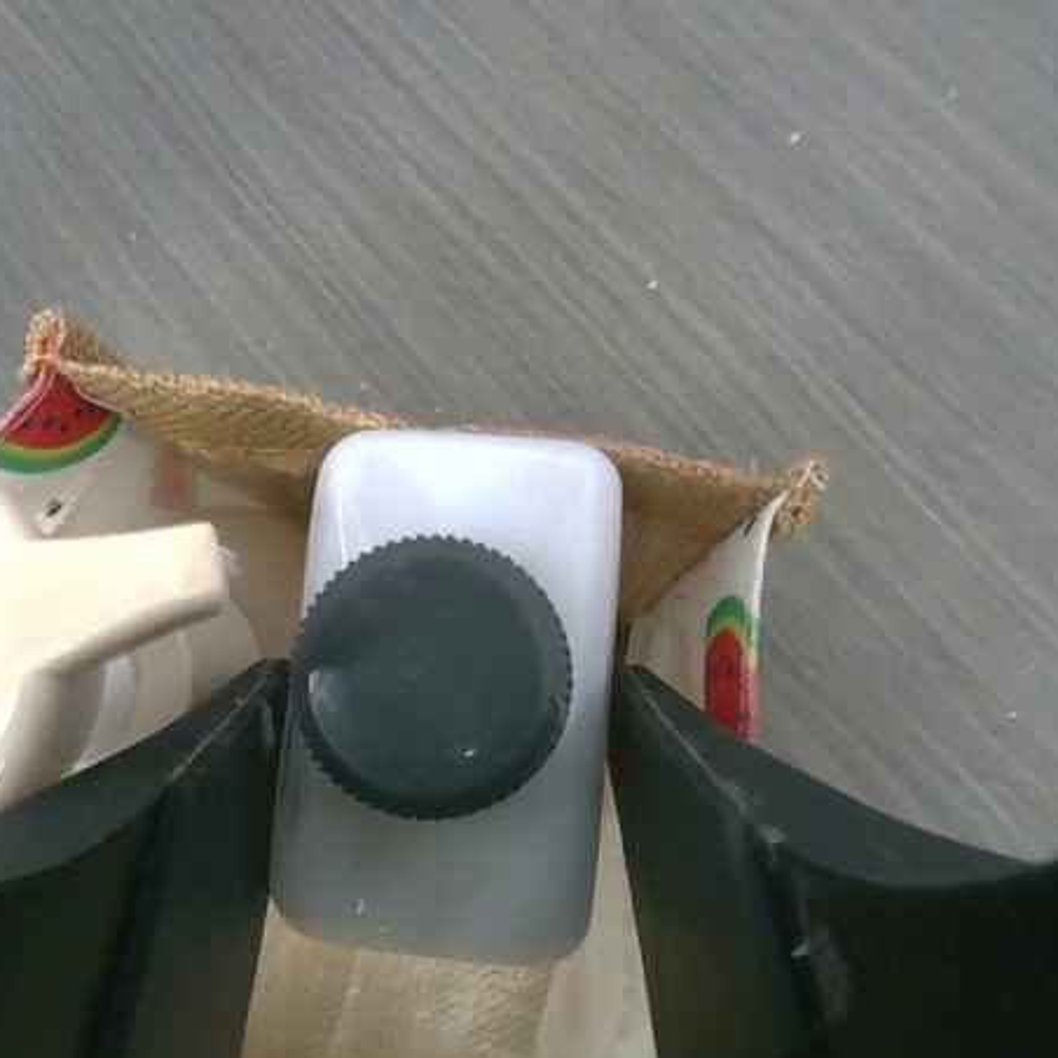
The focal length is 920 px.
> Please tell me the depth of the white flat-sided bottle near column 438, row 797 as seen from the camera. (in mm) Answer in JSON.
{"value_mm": 111}
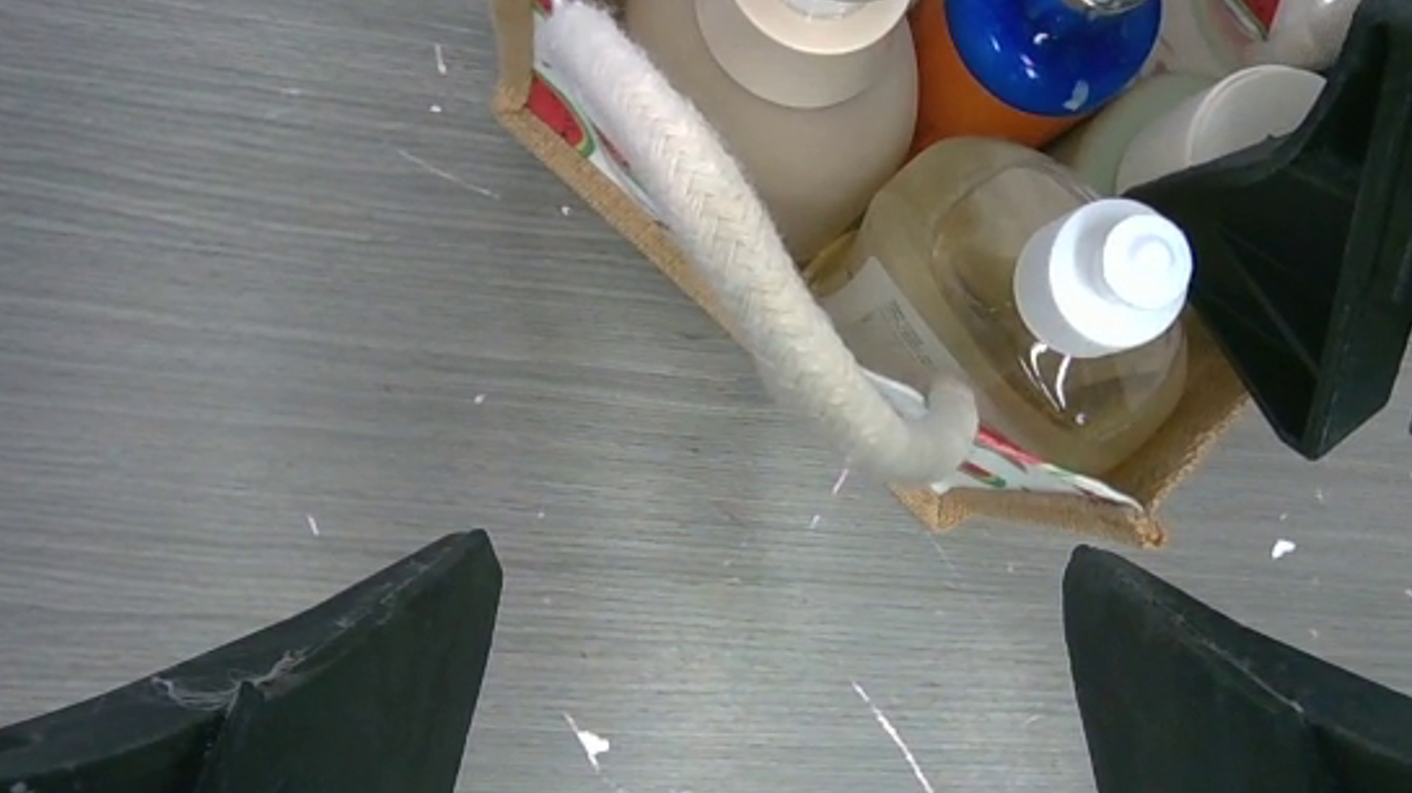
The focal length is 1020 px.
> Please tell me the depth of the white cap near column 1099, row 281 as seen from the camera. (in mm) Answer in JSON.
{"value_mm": 196}
